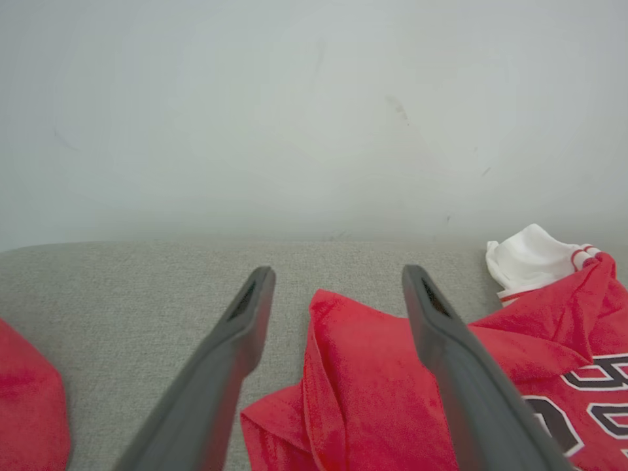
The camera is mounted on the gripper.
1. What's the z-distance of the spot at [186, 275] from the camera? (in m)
0.264 m
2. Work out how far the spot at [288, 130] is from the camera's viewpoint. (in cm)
40.3 cm
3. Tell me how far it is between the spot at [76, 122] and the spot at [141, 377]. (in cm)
34.8 cm
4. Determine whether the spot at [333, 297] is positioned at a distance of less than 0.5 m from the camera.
yes
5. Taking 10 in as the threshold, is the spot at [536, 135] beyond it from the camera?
yes
